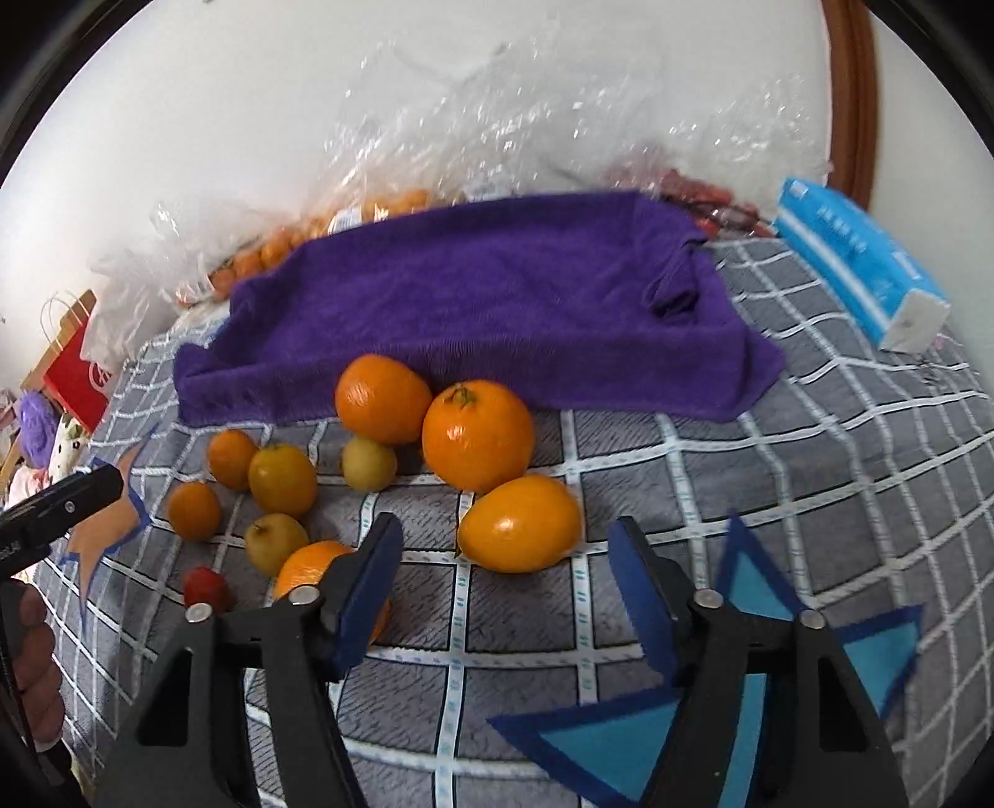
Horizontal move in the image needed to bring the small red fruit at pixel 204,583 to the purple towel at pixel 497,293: right.
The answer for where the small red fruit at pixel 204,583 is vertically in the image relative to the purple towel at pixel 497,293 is down.
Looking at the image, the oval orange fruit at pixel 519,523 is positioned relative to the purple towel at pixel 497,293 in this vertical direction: down.
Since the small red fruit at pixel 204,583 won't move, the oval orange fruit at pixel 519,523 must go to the left in the image to meet it.
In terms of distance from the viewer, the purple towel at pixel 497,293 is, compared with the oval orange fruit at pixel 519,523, farther.
